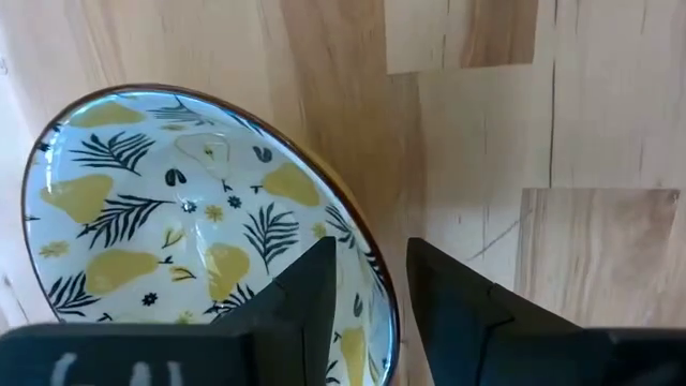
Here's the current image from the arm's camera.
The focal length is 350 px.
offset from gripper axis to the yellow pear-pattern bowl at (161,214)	8 centimeters left / 0 centimeters up.
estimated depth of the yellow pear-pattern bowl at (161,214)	14 centimeters.
